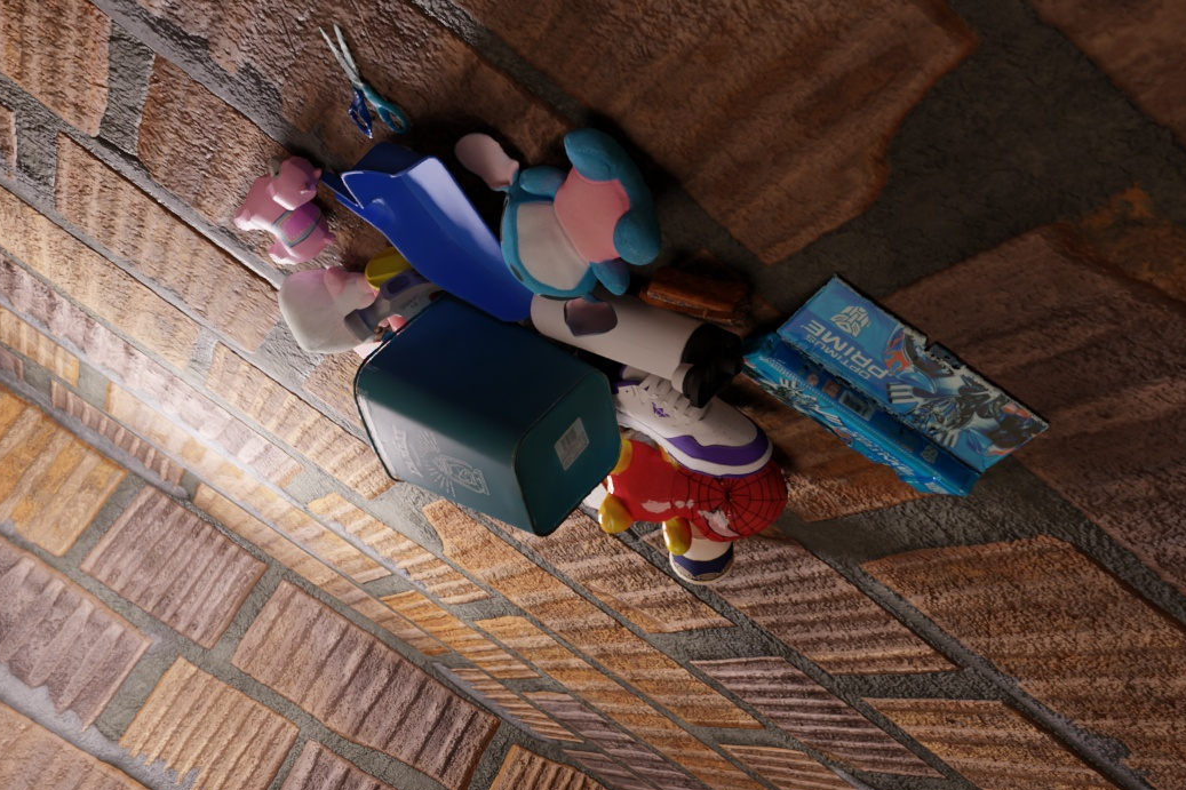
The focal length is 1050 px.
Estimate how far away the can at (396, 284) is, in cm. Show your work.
Edge pixels: (419, 273), (366, 327)
True span across the view: about 9.1 cm
Span in pixels = sqrt((419 - 366)^2 + (327 - 273)^2) = 76 px
Depth = focal length * true span / span in pixels = 1050 * 9.1 / 76 = 125.7 cm
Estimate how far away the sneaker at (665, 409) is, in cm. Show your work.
Edge pixels: (587, 358), (770, 460)
True span across the view: about 22.5 cm
Span in pixels = sqrt((770 - 587)^2 + (460 - 358)^2) = 210 px
Depth = focal length * true span / span in pixels = 1050 * 22.5 / 210 = 112.5 cm
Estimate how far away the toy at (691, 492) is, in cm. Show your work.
Edge pixels: (603, 484), (781, 513)
True span across the view: about 20.9 cm
Span in pixels = sqrt((781 - 603)^2 + (513 - 484)^2) = 180 px
Depth = focal length * true span / span in pixels = 1050 * 20.9 / 180 = 121.9 cm
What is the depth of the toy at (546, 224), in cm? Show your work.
Edge pixels: (458, 141), (658, 254)
True span across the view: about 20.8 cm
Span in pixels = sqrt((658 - 458)^2 + (254 - 141)^2) = 230 px
Depth = focal length * true span / span in pixels = 1050 * 20.8 / 230 = 95.0 cm
